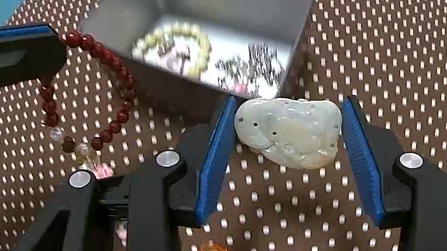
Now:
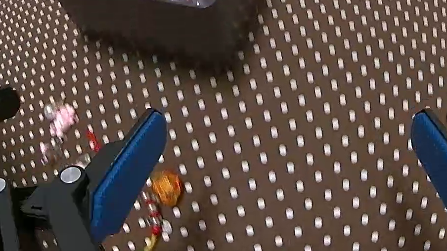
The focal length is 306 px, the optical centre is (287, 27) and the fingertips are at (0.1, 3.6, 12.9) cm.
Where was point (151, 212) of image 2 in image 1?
out of view
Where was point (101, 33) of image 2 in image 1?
[140, 94]
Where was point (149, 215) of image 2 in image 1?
out of view
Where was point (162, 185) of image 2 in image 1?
out of view
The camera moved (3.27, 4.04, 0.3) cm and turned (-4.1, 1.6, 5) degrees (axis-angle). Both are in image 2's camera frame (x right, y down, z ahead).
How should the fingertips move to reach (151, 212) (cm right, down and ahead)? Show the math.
Same point in image 1: out of view, so can't triangulate
Estimated depth ≈ 13.9 cm
Right of the camera ≈ -7.8 cm
Down from the camera ≈ 10.7 cm
Offset = (right, down, depth) − fingertips = (-7.8, 10.7, 13.9) − (0.1, 3.6, 12.9) = (-7.9, 7.1, 1.0) cm
If I closed now, would that point be between the fingertips? no
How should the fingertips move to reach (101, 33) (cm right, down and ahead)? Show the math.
Same point in image 1: (140, 94)
Lens distortion: too large to triangulate
Estimated depth ≈ 20.3 cm
Right of the camera ≈ -14.3 cm
Down from the camera ≈ 0.5 cm
Offset = (right, down, depth) − fingertips = (-14.3, 0.5, 20.3) − (0.1, 3.6, 12.9) = (-14.4, -3.1, 7.4) cm
If I closed now, would that point be between the fingertips? no
